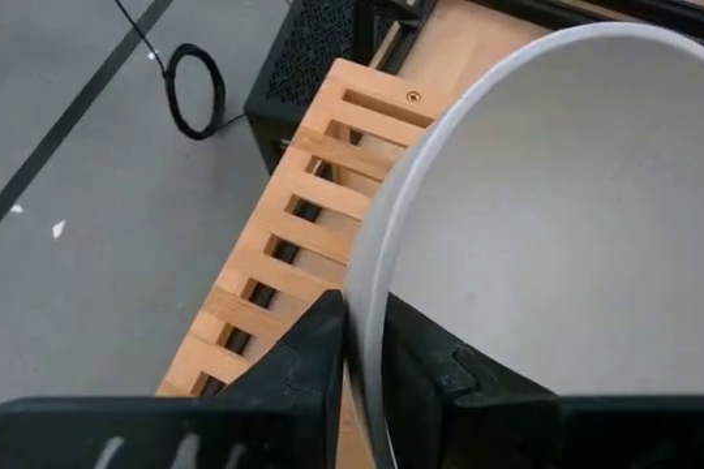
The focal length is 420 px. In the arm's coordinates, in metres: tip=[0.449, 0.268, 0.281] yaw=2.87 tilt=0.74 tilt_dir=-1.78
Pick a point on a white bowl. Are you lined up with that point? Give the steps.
White bowl: pixel (549, 233)
Spot straight below the gripper: (364, 312)
Gap right in the image ≈ 0.070 m
Gap up in the image ≈ 0.036 m
Image right, in the arm's axes = (cos(yaw), sin(yaw)) = (cos(2.87), sin(2.87)) = (-0.963, 0.268)
Image up, in the arm's axes = (-sin(yaw), cos(yaw)) = (-0.268, -0.963)
Move = gap right × image right + gap up × image up = 0.070 × (-0.963, 0.268) + 0.036 × (-0.268, -0.963) = (-0.077, -0.016) m
Target = tip + move = (0.449, 0.268) + (-0.077, -0.016) = (0.372, 0.252) m
Length of the move = √((-0.077)² + (-0.016)²) = 0.079 m
Lined up (within 0.02 m)? 0.079 ≥ 0.02, so no
